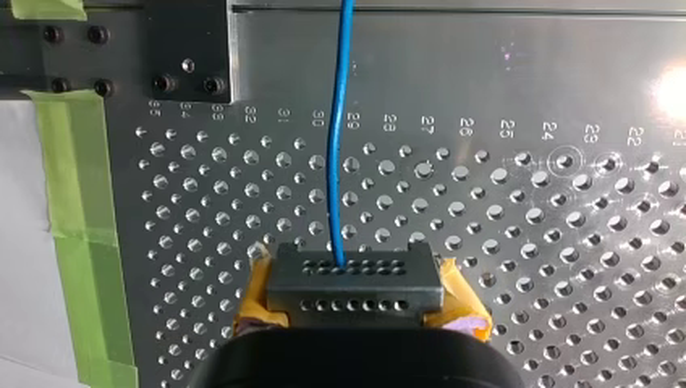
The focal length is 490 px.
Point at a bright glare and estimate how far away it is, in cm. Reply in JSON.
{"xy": [670, 92], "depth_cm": 22.9}
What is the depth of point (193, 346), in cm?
33.5
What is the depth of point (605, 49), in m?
0.230
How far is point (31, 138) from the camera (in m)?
0.315
